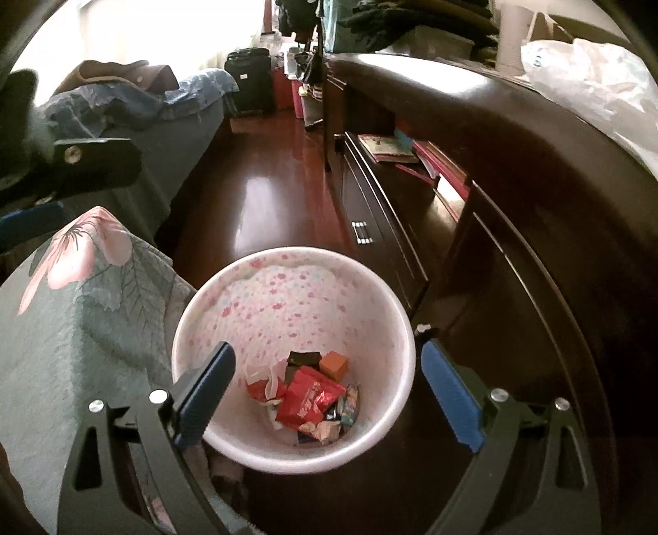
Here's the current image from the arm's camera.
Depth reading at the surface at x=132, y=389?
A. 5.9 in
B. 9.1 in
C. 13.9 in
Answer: A. 5.9 in
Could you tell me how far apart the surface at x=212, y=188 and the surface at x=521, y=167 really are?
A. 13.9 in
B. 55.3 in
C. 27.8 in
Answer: B. 55.3 in
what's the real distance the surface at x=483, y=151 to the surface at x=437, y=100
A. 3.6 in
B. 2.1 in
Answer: A. 3.6 in
